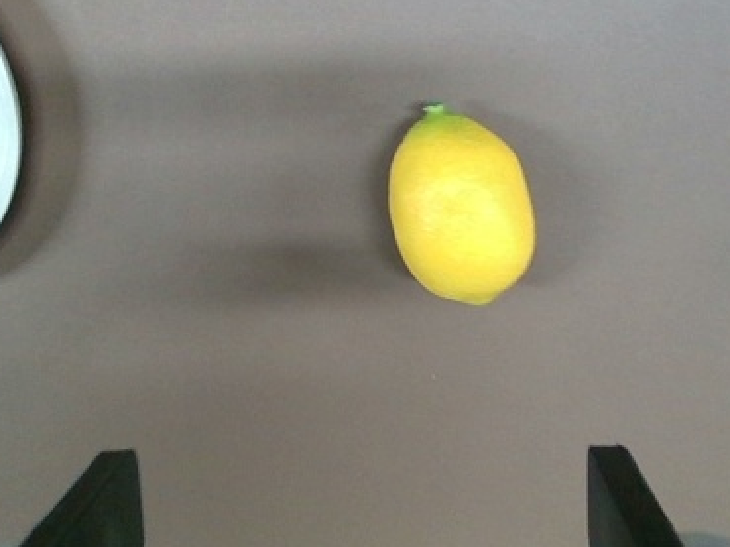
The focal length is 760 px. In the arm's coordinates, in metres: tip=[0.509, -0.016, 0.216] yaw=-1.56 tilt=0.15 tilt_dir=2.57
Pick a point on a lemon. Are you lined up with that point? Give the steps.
Lemon: at (461, 207)
Where the gripper would land: (419, 226)
Gap right in the image ≈ 0.018 m
Gap up in the image ≈ 0.009 m
Image right, in the arm's axes = (cos(yaw), sin(yaw)) = (cos(-1.56), sin(-1.56)) = (0.011, -1.000)
Image up, in the arm's axes = (-sin(yaw), cos(yaw)) = (1.000, 0.011)
Move = gap right × image right + gap up × image up = 0.018 × (0.011, -1.000) + 0.009 × (1.000, 0.011) = (0.009, -0.018) m
New position = tip + move = (0.509, -0.016) + (0.009, -0.018) = (0.518, -0.034) m
Length of the move = √(0.009² + (-0.018)²) = 0.02012 m
Lined up (within 0.02 m)? 0.02012 ≥ 0.02, so no
